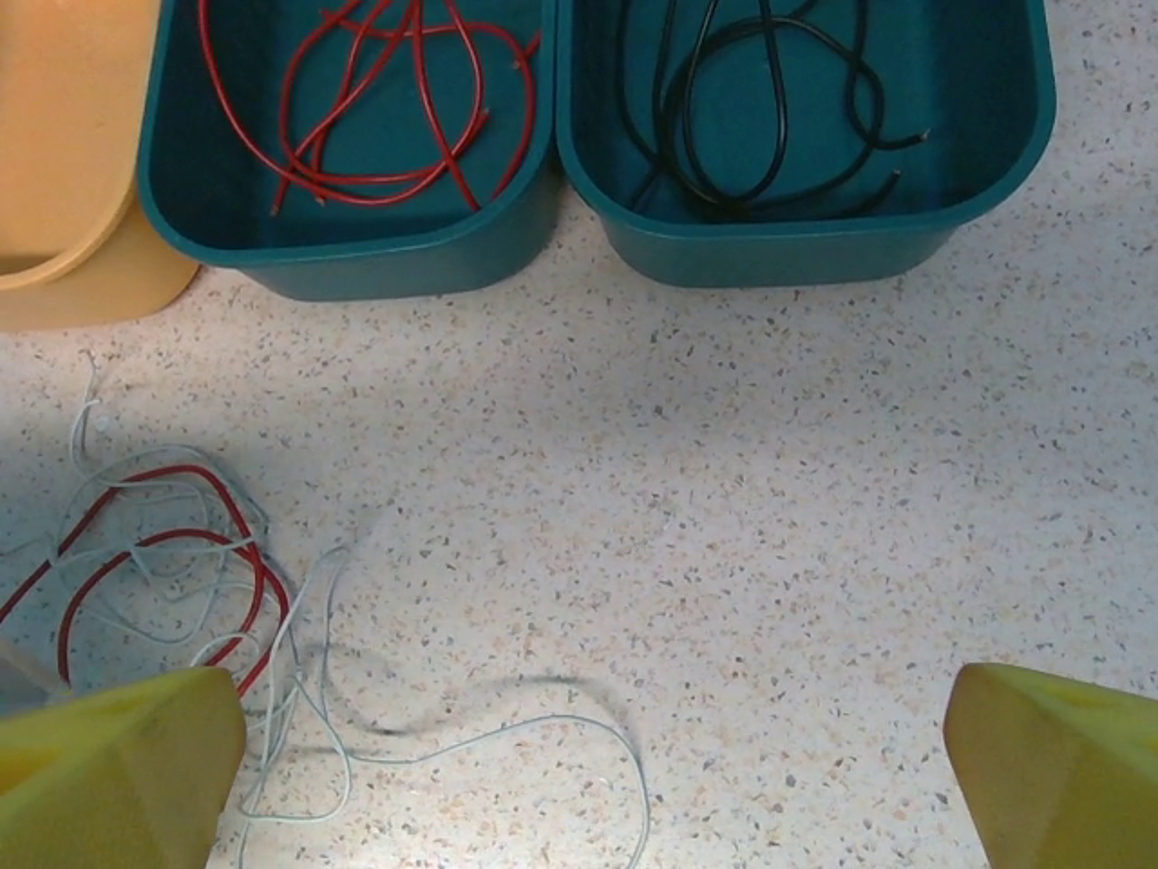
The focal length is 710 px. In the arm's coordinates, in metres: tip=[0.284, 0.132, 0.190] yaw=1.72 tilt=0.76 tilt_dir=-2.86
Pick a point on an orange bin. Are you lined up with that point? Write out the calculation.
Orange bin: pixel (85, 261)
Spot straight below the gripper: (655, 669)
Error right in the picture ≈ -0.211 m
Error up in the picture ≈ 0.153 m
Picture right, in the arm's axes = (cos(yaw), sin(yaw)) = (cos(1.72), sin(1.72)) = (-0.149, 0.989)
Picture up, in the arm's axes = (-sin(yaw), cos(yaw)) = (-0.989, -0.149)
Move = error right × picture right + error up × picture up = -0.211 × (-0.149, 0.989) + 0.153 × (-0.989, -0.149) = (-0.120, -0.231) m
Goal = tip + move = (0.284, 0.132) + (-0.120, -0.231) = (0.164, -0.099) m
Length of the move = √((-0.120)² + (-0.231)²) = 0.260 m
Lined up (within 0.02 m)? 0.260 ≥ 0.02, so no
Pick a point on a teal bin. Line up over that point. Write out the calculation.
Teal bin: pixel (967, 71)
Spot straight below the gripper: (655, 669)
Error right in the picture ≈ 0.132 m
Error up in the picture ≈ 0.222 m
Picture right, in the arm's axes = (cos(yaw), sin(yaw)) = (cos(1.72), sin(1.72)) = (-0.149, 0.989)
Picture up, in the arm's axes = (-sin(yaw), cos(yaw)) = (-0.989, -0.149)
Move = error right × picture right + error up × picture up = 0.132 × (-0.149, 0.989) + 0.222 × (-0.989, -0.149) = (-0.239, 0.097) m
Goal = tip + move = (0.284, 0.132) + (-0.239, 0.097) = (0.045, 0.229) m
Length of the move = √((-0.239)² + 0.097²) = 0.258 m
Lined up already (within 0.02 m)? 0.258 ≥ 0.02, so no
